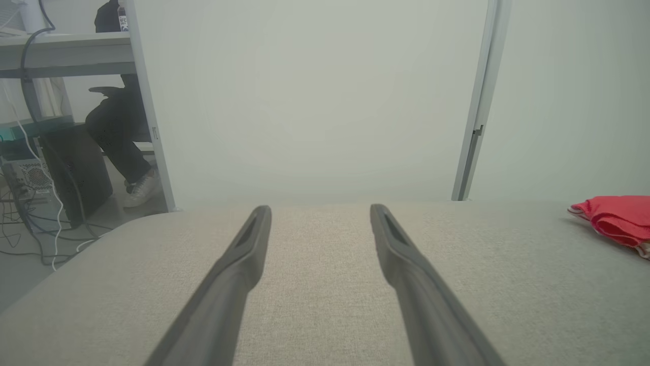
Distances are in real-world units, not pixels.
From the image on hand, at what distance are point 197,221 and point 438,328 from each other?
1.588 feet

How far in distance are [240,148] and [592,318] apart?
2.588ft

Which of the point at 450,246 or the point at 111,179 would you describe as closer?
the point at 450,246

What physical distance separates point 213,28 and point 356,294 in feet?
2.360

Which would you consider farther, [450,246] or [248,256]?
[450,246]

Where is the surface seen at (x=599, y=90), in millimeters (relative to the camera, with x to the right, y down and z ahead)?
(908, -345, 766)

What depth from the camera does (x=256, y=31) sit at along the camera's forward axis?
2.101 feet

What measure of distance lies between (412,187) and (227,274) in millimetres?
847

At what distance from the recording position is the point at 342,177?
81.6 cm

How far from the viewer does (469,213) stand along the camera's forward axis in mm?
490

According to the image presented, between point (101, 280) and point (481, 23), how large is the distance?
1015mm

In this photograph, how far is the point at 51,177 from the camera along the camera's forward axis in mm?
989

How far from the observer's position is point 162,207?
149.7 cm

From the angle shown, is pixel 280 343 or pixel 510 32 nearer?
pixel 280 343

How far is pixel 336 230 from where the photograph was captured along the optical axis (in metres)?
0.419

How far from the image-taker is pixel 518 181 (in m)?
0.884

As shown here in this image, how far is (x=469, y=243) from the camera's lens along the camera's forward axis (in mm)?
380

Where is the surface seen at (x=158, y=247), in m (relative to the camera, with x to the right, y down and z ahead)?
(-0.256, 0.082, 0.380)

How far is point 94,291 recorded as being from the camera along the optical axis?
0.295 m

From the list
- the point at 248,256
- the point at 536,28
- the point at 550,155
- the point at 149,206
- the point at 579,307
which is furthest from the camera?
the point at 149,206

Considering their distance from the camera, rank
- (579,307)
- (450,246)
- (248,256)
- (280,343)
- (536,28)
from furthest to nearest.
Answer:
(536,28) > (450,246) > (579,307) > (280,343) > (248,256)

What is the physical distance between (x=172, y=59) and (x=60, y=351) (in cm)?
68.2

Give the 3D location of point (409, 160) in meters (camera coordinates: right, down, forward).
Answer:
(0.277, -0.111, 0.813)
